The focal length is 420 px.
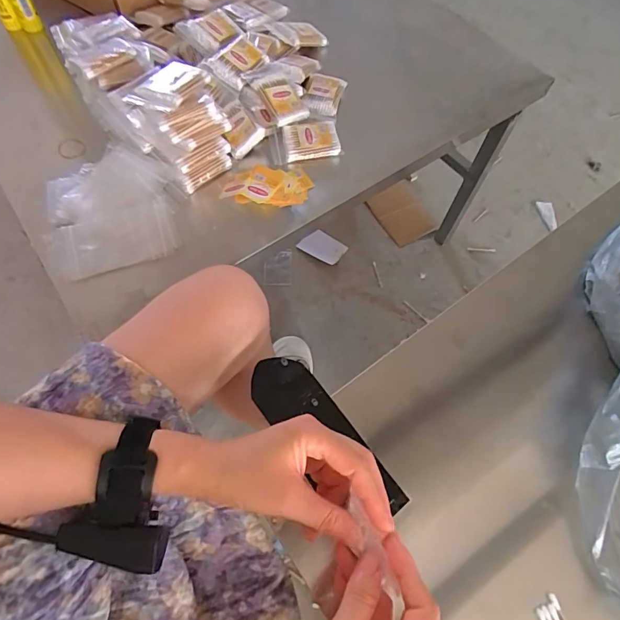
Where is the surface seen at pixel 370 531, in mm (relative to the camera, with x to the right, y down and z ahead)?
(42, 149, 293)

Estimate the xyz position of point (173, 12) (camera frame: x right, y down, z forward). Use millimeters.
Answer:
(-220, -482, 648)

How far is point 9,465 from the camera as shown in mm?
280

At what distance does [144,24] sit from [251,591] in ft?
2.569

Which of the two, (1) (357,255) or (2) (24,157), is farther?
(1) (357,255)

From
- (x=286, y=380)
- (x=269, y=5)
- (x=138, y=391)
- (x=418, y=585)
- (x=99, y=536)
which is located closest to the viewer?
(x=418, y=585)

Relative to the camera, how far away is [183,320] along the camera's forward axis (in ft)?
1.268

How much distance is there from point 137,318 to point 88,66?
0.345 m

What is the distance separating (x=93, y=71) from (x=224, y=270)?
32.2cm

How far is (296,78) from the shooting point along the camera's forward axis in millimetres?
581

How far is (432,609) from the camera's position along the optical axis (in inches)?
10.14

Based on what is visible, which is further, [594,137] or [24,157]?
[594,137]

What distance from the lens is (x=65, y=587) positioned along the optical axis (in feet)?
1.041

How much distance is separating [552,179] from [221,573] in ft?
4.410

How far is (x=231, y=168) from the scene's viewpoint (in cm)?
55.1

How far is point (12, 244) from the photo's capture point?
3.313ft

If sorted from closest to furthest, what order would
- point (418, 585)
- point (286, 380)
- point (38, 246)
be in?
point (418, 585) < point (286, 380) < point (38, 246)

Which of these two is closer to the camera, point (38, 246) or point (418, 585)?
point (418, 585)

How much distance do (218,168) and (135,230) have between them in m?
0.135

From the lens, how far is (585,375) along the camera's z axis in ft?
1.494

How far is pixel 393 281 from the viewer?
102.6 centimetres

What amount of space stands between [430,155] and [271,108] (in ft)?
0.769

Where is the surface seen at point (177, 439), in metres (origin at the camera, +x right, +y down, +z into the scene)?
(-0.096, 0.092, 0.313)
